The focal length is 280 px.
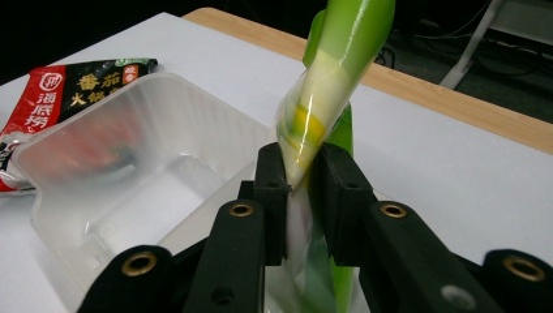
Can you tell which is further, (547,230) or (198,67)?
(198,67)

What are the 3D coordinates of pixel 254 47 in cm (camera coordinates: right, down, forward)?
(-3.2, -16.4, 42.7)

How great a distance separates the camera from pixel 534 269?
2.18 inches

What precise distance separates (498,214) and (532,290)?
239mm

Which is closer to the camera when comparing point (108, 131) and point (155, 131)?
point (108, 131)

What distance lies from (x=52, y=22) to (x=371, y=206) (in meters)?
1.006

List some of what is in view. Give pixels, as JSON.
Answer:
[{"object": "clear plastic tub", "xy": [123, 162]}]

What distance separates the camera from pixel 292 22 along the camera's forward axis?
149.4 cm

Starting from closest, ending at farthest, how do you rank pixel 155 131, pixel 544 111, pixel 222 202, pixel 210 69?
pixel 222 202 < pixel 155 131 < pixel 210 69 < pixel 544 111

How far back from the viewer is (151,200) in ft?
0.859

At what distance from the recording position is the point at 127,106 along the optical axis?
0.228m

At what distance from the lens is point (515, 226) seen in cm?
23.3

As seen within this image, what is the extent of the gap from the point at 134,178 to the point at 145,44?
27.4cm

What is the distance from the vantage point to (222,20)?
53.0 centimetres

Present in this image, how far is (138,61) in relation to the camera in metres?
0.361

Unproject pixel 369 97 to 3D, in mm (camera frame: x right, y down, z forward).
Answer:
(114, -72, 344)

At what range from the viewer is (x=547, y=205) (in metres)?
0.244

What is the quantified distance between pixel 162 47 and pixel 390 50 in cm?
149.0
